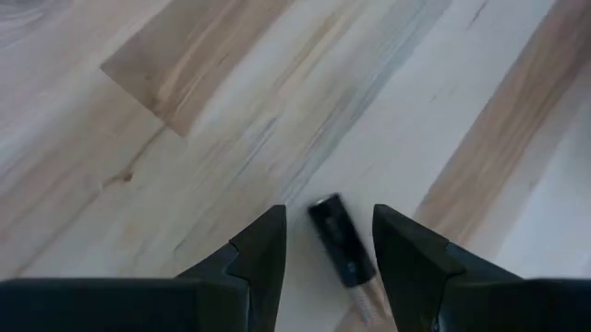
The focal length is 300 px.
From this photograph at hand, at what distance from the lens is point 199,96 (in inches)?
4.53

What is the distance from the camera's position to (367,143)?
127mm

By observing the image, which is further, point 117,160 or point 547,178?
point 547,178

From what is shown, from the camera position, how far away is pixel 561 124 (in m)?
0.151

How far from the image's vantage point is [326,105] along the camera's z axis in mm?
126

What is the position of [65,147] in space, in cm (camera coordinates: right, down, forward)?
(-8.2, -0.7, 10.3)

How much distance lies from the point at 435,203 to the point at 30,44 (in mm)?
168

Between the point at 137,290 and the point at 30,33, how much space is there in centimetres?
12.2

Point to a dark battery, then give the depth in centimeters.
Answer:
(342, 242), 11.1 centimeters

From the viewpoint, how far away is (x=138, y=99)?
0.361 ft

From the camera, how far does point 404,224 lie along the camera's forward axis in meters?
0.085

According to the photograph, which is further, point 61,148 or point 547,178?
point 547,178

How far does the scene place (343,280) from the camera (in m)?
0.113

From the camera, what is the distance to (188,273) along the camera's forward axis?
0.061 metres

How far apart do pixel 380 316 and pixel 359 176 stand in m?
0.057

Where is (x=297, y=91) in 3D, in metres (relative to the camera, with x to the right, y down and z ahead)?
(-0.001, -0.032, 0.124)

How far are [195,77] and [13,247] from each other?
83mm
